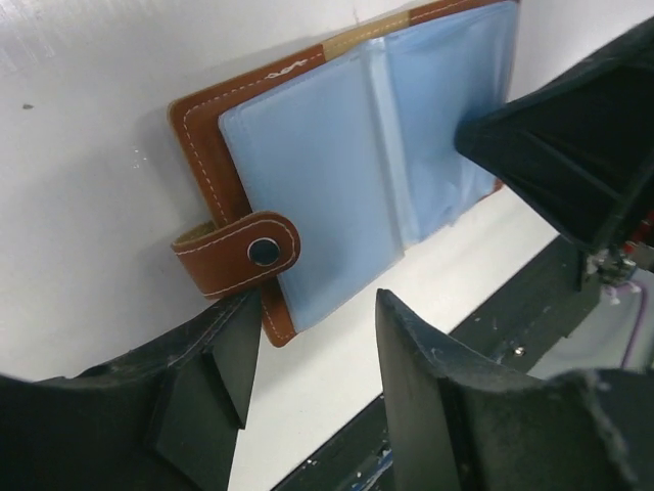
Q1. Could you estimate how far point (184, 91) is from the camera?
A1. 12.1 cm.

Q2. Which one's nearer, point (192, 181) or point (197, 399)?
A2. Point (197, 399).

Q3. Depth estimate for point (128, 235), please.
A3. 12.7 cm.

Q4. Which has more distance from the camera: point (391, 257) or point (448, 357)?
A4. Point (391, 257).

